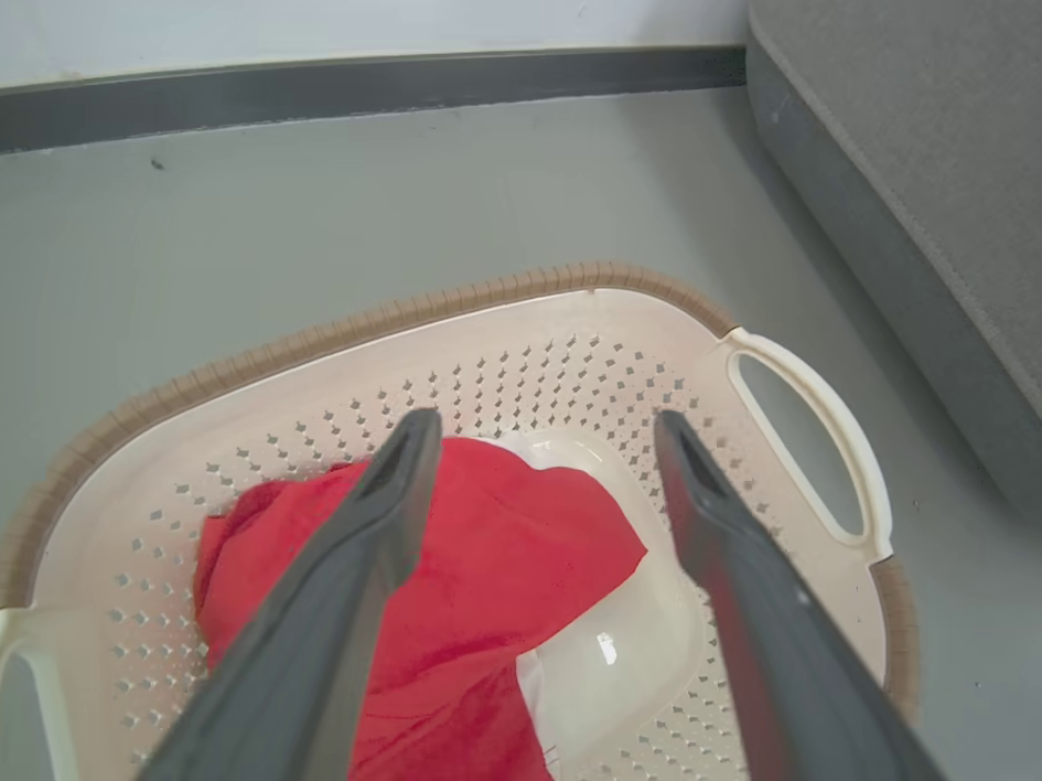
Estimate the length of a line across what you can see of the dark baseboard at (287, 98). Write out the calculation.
True span ≈ 4.3 cm
Edge pixels: (284, 63), (290, 120)
Span in pixels = √((290 − 284)² + (120 − 63)²) = 57 px
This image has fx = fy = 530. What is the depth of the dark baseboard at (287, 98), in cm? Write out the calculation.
Distance from the camera = focal length × true span / span in pixels = 530 × 4.3 / 57 = 40.0 cm
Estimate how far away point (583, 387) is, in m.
0.312
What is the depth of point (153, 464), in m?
0.197
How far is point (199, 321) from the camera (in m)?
0.352
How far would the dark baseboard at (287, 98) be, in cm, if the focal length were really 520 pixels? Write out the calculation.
Distance from the camera = focal length × true span / span in pixels = 520 × 4.3 / 57 = 39.2 cm
